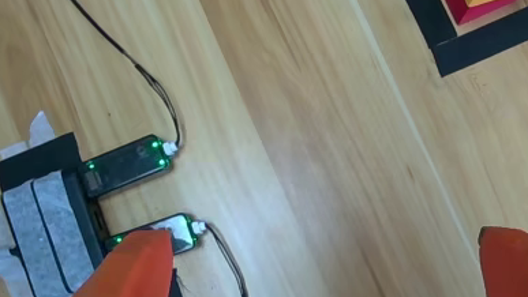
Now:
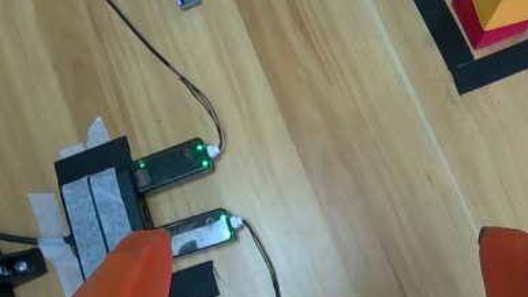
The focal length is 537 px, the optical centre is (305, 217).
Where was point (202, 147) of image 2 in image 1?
[158, 144]
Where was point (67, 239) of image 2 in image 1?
[13, 251]
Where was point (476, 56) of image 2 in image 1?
[460, 32]
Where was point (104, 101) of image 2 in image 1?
[45, 92]
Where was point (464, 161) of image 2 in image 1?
[447, 151]
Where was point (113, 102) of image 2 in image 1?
[56, 94]
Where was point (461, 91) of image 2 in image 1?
[443, 73]
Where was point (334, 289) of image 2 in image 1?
[309, 295]
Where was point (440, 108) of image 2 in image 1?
[420, 92]
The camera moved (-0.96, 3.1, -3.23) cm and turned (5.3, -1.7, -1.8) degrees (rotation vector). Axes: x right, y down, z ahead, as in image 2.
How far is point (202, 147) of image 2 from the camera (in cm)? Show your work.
Same point in image 1: (158, 144)
Lens distortion: small
Corrected for the turn = (158, 144) rotated by (-5.3, 1.7, 1.8) degrees = (178, 190)
Shift in y = 190 - 147 = 43 px
Pixels from centre = 190 - 217 = -27 px
Depth = (focal length * move down - pixels from centre * move ahead) / shift = (537 * 3.1 - (-27) * (-3.23)) / 43 = (1664.7 - 87.21) / 43 = 1577.49 / 43 = 36.7 cm
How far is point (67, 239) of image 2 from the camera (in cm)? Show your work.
Same point in image 1: (13, 251)
Lens distortion: small
Corrected for the turn = (13, 251) rotated by (-5.3, 1.7, 1.8) degrees = (29, 291)
Shift in y = 291 - 239 = 52 px
Pixels from centre = 291 - 217 = 74 px
Depth = (focal length * move down - pixels from centre * move ahead) / shift = (537 * 3.1 - 74 * (-3.23)) / 52 = (1664.7 - (-239.02)) / 52 = 1903.72 / 52 = 36.6 cm
